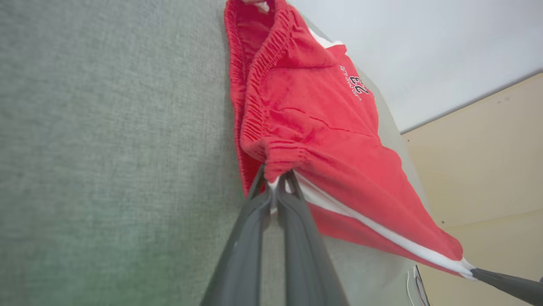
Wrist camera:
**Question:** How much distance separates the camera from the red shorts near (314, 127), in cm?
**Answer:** 17.5 centimetres

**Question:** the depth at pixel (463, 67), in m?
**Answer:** 0.771 metres

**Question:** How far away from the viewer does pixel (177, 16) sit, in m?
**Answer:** 0.141 metres

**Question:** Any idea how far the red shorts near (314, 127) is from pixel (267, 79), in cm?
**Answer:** 5.7 centimetres

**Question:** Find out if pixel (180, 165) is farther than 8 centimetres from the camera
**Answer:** yes

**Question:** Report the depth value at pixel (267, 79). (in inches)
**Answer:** 6.9 inches

